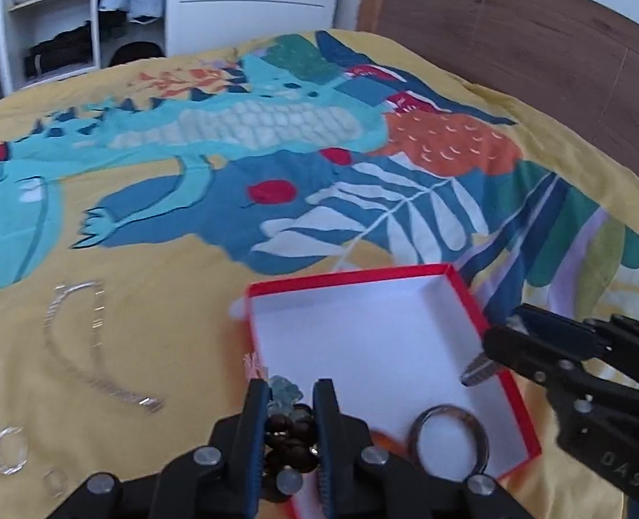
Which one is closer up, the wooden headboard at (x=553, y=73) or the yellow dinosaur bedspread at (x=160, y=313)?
yellow dinosaur bedspread
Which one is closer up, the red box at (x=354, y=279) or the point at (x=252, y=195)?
red box at (x=354, y=279)
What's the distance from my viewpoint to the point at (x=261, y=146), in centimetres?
51.2
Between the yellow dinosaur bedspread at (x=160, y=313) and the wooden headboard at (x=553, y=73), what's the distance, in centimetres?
98.6
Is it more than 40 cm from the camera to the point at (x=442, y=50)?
Yes
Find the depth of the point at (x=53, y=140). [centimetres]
47.5
